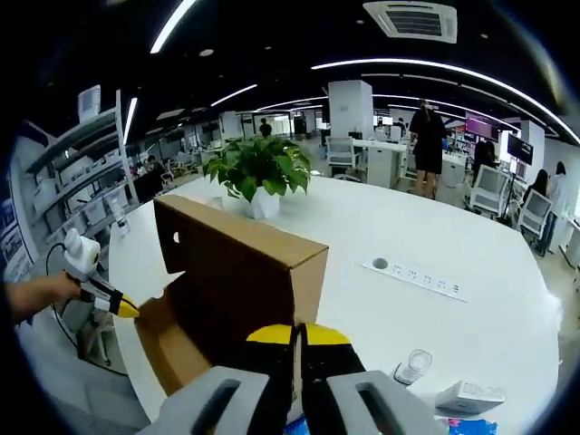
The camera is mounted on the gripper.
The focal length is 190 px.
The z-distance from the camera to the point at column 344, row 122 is 465 centimeters.
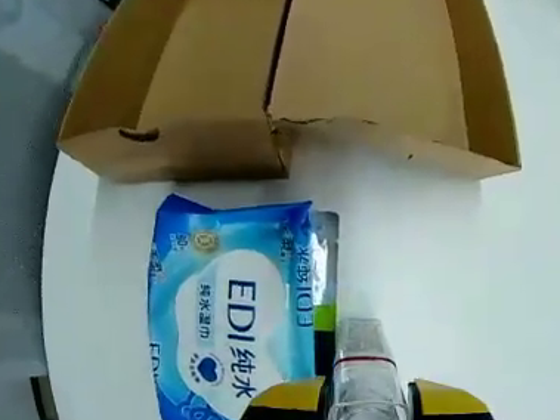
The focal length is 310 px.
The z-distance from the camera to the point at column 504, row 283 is 18 centimeters.
